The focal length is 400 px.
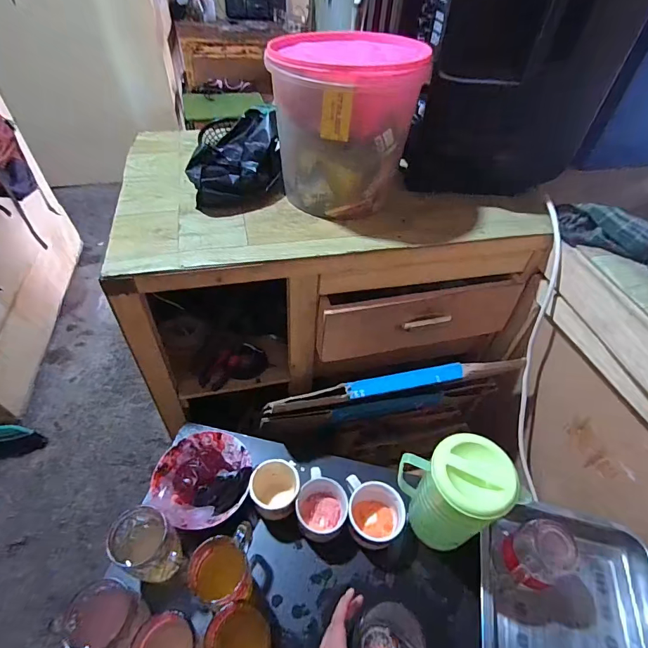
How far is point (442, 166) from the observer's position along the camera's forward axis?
0.74 m

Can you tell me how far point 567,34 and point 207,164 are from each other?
23.58 inches

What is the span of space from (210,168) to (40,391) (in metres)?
1.44

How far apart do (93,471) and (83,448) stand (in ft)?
0.34

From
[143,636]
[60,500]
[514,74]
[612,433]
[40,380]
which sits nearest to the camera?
[143,636]

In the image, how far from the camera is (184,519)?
1.932 feet

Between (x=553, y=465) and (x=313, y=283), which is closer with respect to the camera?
(x=313, y=283)

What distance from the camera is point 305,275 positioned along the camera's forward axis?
0.68 meters

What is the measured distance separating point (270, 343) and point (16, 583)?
1.16 m

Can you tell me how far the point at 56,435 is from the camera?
154.8 cm

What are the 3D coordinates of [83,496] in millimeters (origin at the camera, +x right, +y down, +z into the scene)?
(-854, 614, 1415)

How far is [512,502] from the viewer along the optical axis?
1.631 feet

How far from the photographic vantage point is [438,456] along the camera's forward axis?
0.53 meters

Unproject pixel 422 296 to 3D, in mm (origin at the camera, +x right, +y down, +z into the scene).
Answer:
(185, -51, 745)

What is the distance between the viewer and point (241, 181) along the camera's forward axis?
71.1 centimetres

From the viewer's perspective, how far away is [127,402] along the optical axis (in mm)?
1633

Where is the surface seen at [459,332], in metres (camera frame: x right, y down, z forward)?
(0.273, 0.018, 0.799)

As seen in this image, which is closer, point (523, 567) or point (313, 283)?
point (523, 567)

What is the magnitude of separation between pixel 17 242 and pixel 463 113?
1.72 metres

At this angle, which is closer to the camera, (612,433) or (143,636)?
(143,636)

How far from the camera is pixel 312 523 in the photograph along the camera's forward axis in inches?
25.36

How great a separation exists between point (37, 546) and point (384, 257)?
1.49m

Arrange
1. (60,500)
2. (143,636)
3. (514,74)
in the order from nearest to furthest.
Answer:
(143,636) < (514,74) < (60,500)
